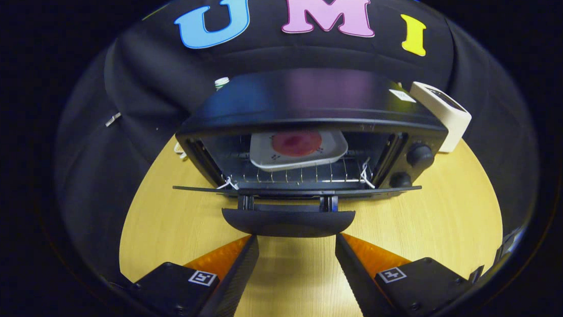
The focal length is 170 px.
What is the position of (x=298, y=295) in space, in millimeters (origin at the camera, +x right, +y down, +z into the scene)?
(17, 226, 160)

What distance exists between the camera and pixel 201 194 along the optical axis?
31.7cm

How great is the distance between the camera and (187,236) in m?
0.250

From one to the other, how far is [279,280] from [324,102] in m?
0.279

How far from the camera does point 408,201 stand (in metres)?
0.232

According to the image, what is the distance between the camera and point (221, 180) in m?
0.226

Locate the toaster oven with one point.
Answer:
[314,133]

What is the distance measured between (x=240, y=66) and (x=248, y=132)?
59.5 cm

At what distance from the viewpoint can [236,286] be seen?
0.070m

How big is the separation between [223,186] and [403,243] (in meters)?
0.304

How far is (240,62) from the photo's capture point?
0.551 m

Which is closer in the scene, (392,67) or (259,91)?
(259,91)

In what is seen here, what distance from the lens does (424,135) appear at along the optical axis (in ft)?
0.405

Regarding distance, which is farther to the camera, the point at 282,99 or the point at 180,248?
the point at 180,248

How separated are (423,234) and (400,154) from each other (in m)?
0.191

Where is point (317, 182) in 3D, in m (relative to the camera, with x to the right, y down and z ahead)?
(0.053, 0.041, 0.239)

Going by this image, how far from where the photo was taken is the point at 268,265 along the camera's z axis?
206 millimetres

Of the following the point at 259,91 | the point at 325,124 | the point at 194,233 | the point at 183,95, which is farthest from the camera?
the point at 183,95
